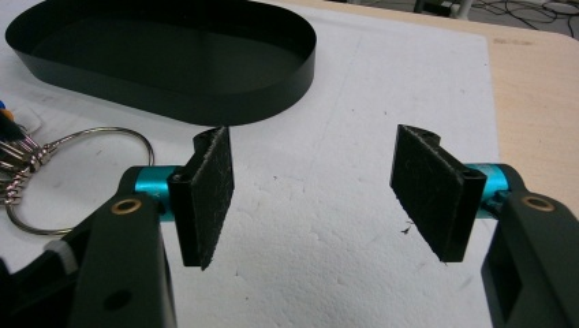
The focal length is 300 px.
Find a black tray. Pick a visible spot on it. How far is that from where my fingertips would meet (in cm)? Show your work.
Where the fingertips would meet: pixel (312, 181), depth: about 11.2 cm
Black tray: pixel (205, 63), depth: about 28.3 cm
Forward = object depth - fingertip depth = 28.3 - 11.2 = 17.1 cm
Right of the fingertips: about -8.9 cm
Down from the fingertips: about -10.2 cm
Straight-line distance = sqrt(forward^2 + right^2 + down^2) = sqrt(17.1^2 + (-8.9)^2 + (-10.2)^2) = 21.8 cm
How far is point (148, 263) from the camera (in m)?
0.054
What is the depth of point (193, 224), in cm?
7.4
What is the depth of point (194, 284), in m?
0.151
